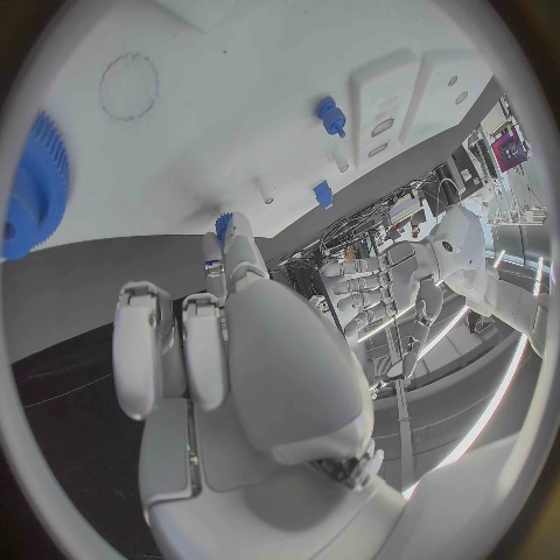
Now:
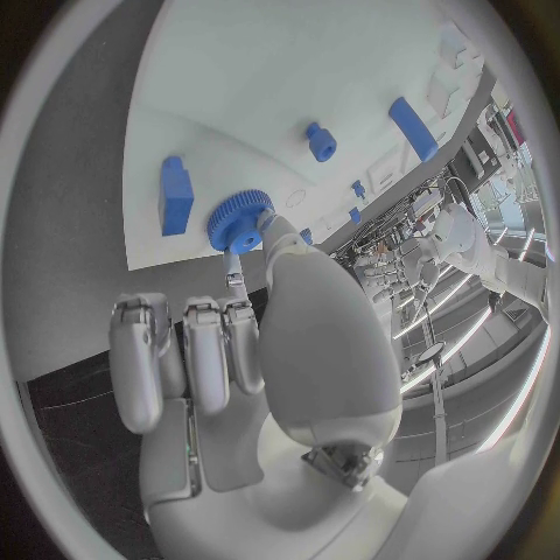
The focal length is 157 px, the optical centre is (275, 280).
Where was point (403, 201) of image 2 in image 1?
[382, 201]
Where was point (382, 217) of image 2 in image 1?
[357, 216]
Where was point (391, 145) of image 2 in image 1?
[405, 41]
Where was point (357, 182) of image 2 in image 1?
[331, 102]
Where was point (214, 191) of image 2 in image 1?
out of view
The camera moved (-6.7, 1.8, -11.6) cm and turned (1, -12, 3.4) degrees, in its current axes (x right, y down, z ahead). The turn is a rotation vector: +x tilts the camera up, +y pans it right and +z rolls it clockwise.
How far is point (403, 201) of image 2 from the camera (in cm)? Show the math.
Same point in image 1: (382, 201)
Lens distortion: too large to triangulate
Depth ~ 48.6 cm
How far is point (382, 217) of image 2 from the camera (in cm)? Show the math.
Same point in image 1: (357, 216)
Lens distortion: too large to triangulate
Depth ~ 54.3 cm
